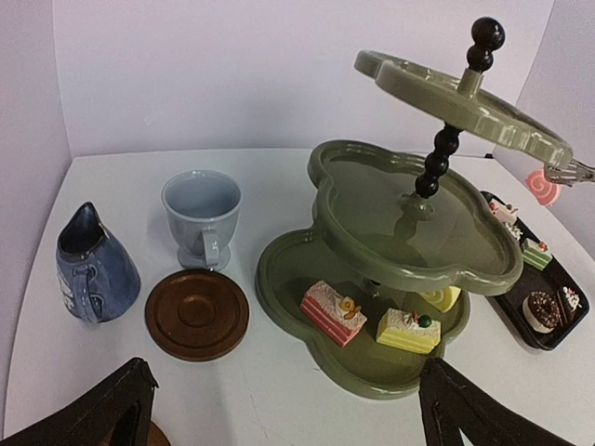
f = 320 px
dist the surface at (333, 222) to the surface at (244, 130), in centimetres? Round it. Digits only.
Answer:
41
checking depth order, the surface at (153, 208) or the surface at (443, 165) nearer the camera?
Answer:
surface at (443, 165)
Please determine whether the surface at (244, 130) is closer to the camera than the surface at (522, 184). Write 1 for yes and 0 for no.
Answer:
1
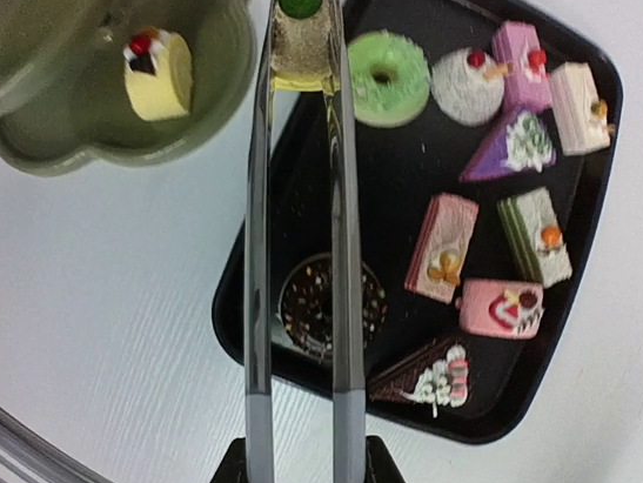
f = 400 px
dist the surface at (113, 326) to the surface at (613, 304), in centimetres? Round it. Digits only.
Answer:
41
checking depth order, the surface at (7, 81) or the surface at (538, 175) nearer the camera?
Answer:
surface at (7, 81)
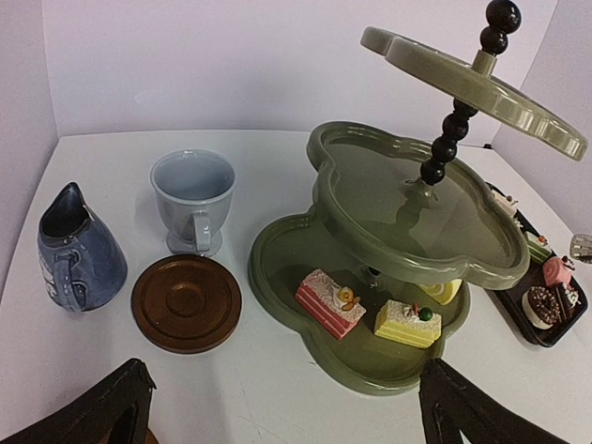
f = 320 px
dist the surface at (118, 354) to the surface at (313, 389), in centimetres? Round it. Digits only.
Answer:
18
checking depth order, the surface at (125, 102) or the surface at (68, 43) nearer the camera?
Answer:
surface at (68, 43)
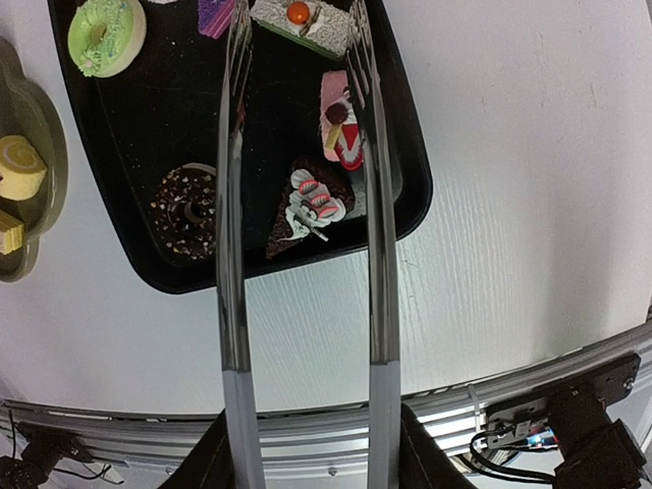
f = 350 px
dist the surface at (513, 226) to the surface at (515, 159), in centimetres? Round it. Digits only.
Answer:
5
